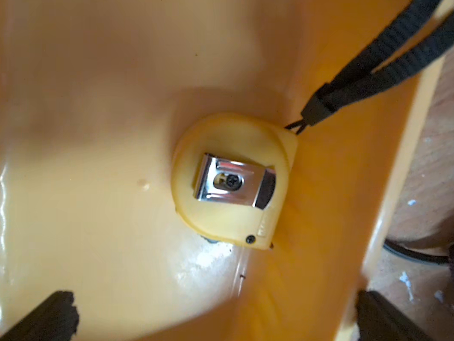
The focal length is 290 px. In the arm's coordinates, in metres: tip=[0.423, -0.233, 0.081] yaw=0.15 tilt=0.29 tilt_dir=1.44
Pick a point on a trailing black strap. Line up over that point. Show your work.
Trailing black strap: pixel (358, 82)
Going straight down, the gripper lands at: (201, 240)
Gap right in the picture ≈ 0.049 m
Gap up in the picture ≈ 0.067 m
Picture right, in the arm's axes = (cos(yaw), sin(yaw)) = (cos(0.15), sin(0.15)) = (0.989, 0.149)
Picture up, in the arm's axes = (-sin(yaw), cos(yaw)) = (-0.149, 0.989)
Move = gap right × picture right + gap up × picture up = 0.049 × (0.989, 0.149) + 0.067 × (-0.149, 0.989) = (0.038, 0.074) m
New position = tip + move = (0.423, -0.233) + (0.038, 0.074) = (0.461, -0.159) m
Length of the move = √(0.038² + 0.074²) = 0.083 m
Lined up already (within 0.02 m)? 0.083 ≥ 0.02, so no
